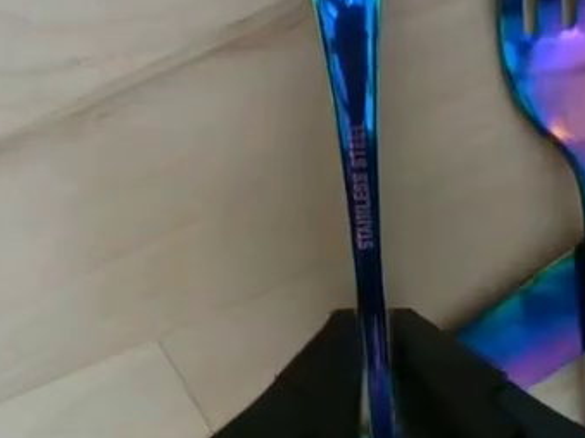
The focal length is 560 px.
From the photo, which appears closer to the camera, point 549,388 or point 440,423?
point 440,423

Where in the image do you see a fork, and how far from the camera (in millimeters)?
(578, 66), 97 millimeters

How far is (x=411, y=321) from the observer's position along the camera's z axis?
0.097 meters

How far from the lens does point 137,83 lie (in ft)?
0.350

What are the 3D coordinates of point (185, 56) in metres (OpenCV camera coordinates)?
(-0.019, -0.030, 0.105)

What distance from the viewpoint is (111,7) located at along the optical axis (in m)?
0.103

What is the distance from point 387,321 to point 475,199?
1.18 inches

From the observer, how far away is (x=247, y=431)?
0.197 ft

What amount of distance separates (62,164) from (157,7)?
35 mm

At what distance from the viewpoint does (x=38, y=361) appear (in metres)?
0.123

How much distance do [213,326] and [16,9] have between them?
2.75 inches

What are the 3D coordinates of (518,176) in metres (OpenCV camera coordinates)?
(0.044, -0.008, 0.107)

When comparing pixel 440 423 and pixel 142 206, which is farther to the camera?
pixel 142 206

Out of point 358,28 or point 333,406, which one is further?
point 358,28

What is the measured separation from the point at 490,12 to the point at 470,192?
1.30 inches

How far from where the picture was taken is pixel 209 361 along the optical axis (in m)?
0.121

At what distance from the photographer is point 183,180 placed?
0.111 m

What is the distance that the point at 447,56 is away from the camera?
102 mm
